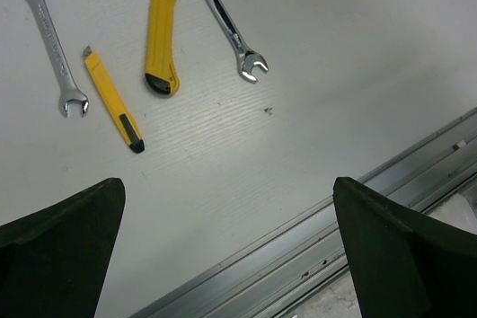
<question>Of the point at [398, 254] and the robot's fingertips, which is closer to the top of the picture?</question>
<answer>The robot's fingertips are closer to the top edge than the point at [398, 254].</answer>
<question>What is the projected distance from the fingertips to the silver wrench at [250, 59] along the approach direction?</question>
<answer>Around 0.23 metres forward.</answer>
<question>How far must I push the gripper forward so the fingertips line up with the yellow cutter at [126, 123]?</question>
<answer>It's 0.14 metres.</answer>
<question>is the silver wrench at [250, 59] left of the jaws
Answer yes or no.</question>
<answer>No.</answer>
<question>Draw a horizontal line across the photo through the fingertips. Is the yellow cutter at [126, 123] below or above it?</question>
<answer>In the photo, the yellow cutter at [126, 123] is above the fingertips.</answer>
